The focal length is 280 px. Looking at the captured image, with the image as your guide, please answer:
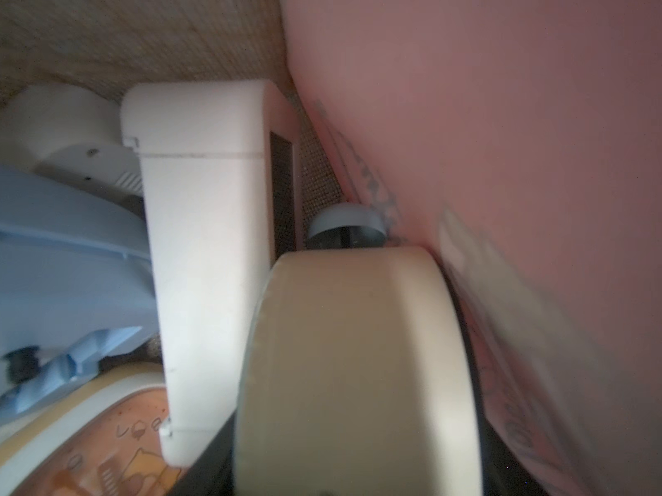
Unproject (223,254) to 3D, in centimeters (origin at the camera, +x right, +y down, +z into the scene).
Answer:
(-3.5, 0.2, 9.3)

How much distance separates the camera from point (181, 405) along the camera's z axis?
0.350 feet

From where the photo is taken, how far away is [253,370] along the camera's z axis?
67mm

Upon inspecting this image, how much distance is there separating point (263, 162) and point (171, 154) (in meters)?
0.03

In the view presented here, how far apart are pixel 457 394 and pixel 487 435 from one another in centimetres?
1.1

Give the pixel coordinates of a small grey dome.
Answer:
(345,226)

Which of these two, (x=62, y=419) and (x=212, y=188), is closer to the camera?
(x=212, y=188)

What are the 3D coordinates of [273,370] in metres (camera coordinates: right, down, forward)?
(-0.013, 0.027, 0.067)

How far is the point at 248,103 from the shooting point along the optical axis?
0.278ft

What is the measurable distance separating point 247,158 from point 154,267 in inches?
1.84

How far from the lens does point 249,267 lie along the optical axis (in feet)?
0.31

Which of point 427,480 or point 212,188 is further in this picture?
point 212,188

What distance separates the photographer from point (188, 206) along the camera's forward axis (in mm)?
91

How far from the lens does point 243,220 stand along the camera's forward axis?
9.0 centimetres

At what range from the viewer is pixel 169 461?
10.8cm

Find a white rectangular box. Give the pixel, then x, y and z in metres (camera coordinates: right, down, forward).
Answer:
[202, 257], at (-0.042, 0.003, 0.095)

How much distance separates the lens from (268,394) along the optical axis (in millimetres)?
65

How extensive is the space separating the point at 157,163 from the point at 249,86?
0.04 meters

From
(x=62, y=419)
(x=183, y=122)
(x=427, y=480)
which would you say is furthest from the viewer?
(x=62, y=419)
